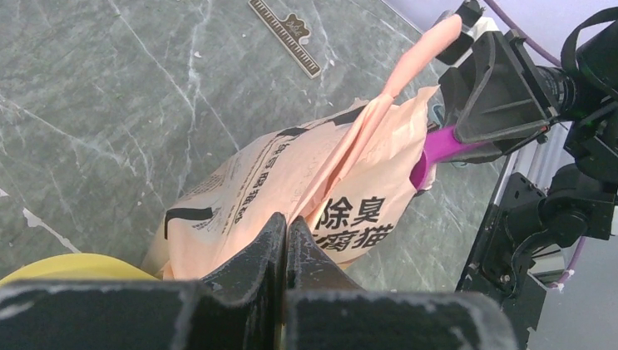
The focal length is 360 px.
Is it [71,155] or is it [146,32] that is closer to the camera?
[71,155]

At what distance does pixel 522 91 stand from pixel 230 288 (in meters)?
0.313

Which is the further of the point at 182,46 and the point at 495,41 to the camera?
the point at 182,46

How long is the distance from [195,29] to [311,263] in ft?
1.528

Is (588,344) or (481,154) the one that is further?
(588,344)

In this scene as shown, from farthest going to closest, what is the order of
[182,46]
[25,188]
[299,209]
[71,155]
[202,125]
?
[182,46]
[202,125]
[71,155]
[25,188]
[299,209]

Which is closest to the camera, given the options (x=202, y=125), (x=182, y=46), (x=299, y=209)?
(x=299, y=209)

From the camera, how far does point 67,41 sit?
0.406 metres

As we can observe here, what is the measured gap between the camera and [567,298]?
1.717ft

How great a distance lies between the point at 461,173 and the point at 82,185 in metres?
0.497

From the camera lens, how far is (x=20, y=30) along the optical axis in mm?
392

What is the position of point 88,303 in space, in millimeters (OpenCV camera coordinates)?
(-20, 12, 32)

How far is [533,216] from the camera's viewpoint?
0.476 metres

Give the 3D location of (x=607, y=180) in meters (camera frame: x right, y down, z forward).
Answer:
(0.300, 0.006, 0.360)

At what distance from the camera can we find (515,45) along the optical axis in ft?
1.041

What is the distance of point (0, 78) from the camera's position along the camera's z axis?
14.38 inches

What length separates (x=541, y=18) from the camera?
0.579 metres

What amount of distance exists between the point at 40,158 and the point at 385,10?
56.4 centimetres

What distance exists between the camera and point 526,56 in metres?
0.317

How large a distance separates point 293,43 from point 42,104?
1.039ft

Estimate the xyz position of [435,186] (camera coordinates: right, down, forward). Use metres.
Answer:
(0.182, 0.017, 0.518)

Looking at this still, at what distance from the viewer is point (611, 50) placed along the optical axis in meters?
0.300

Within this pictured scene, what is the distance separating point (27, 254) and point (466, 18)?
0.473m
